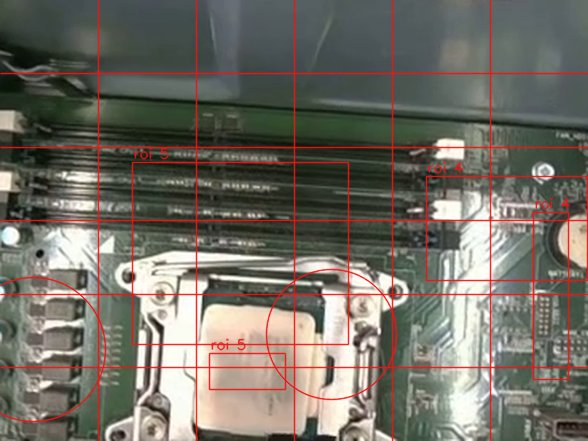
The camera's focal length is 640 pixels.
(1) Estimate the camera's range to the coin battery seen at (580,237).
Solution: 22.7 cm
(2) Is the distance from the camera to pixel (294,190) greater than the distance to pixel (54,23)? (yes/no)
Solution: yes
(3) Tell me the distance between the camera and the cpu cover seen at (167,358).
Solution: 21.3 cm
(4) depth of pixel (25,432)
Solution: 21.3 cm
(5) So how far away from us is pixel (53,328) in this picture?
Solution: 21.1 cm
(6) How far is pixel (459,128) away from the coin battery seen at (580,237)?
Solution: 5.7 cm
